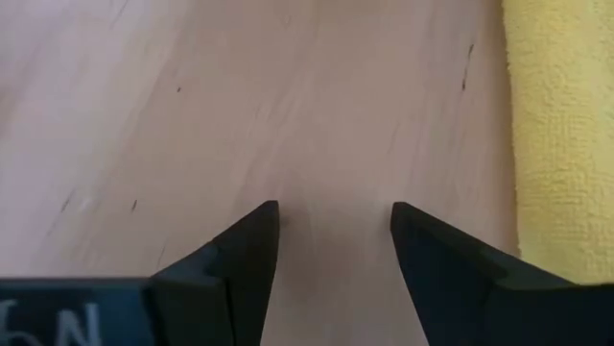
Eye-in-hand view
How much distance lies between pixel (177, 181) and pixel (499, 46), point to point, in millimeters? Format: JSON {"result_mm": 134}
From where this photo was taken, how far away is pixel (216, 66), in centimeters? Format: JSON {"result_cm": 12.4}
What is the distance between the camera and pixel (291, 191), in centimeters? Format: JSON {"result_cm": 11.3}
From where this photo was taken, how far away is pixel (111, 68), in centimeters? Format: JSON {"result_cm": 12.6}
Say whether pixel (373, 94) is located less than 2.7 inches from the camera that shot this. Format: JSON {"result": false}
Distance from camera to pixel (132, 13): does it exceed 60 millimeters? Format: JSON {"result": true}
